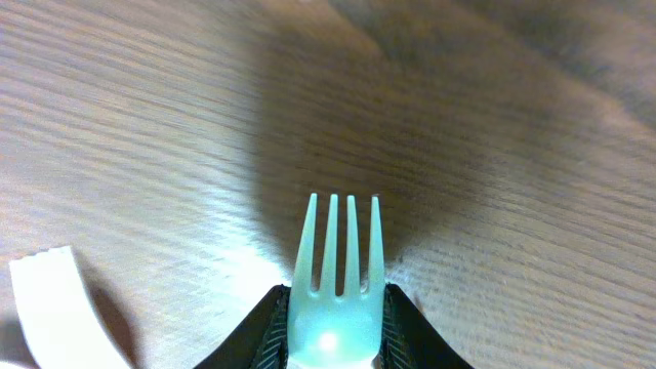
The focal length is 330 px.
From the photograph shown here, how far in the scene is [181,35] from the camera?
0.291 ft

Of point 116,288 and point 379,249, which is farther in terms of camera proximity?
point 116,288

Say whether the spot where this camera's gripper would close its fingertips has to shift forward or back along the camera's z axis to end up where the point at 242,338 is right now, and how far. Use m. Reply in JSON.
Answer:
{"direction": "back", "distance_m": 0.033}

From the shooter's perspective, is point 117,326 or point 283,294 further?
point 117,326

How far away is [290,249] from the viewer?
0.347 ft

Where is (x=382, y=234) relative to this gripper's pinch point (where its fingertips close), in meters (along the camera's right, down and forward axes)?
(0.017, -0.019, 0.007)

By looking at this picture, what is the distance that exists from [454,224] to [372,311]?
36 millimetres

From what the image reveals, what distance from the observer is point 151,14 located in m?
0.088

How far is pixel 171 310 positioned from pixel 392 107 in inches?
3.97

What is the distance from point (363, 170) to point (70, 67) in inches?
3.48

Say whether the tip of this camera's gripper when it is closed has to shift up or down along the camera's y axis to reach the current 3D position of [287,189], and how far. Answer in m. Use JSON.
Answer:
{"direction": "up", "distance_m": 0.033}

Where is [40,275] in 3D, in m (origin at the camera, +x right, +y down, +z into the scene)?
(-0.100, 0.031, 0.113)

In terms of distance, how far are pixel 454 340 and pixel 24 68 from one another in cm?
15.7

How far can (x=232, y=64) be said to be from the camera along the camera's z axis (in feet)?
0.295

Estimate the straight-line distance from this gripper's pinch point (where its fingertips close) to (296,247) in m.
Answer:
0.020

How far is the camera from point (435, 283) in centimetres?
10.6

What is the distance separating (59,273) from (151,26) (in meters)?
0.088

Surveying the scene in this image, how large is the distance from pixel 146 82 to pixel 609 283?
5.93 inches

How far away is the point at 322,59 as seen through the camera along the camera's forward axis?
8.8 centimetres

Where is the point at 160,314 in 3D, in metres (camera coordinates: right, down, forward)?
(-0.061, 0.046, 0.117)

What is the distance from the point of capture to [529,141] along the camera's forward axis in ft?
0.298

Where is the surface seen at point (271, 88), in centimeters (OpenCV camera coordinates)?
(-1.6, -2.7, 9.1)

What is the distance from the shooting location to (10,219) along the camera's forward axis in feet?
0.360

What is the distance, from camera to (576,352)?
4.33 inches

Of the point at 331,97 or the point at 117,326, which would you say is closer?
the point at 331,97
